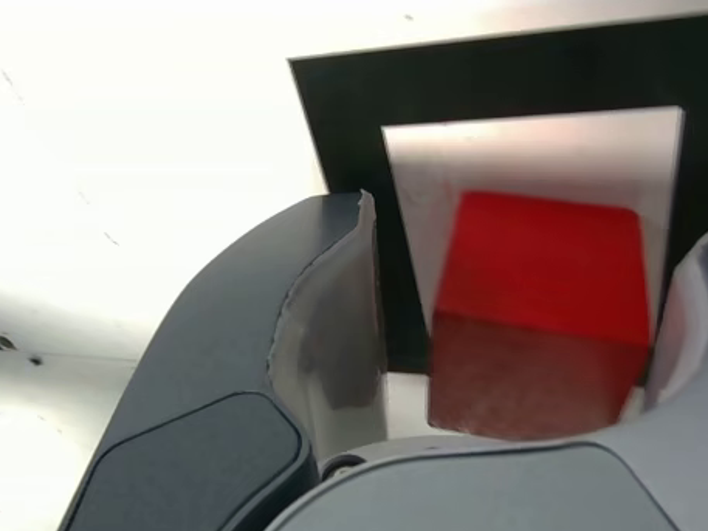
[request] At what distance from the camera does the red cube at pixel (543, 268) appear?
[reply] 11.9cm.
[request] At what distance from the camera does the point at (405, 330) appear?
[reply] 18.1cm.
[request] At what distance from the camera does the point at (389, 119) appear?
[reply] 13.5cm.
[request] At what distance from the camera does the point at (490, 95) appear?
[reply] 12.4cm.
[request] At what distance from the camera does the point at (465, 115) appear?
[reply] 12.9cm.
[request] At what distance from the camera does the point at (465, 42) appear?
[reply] 11.8cm.
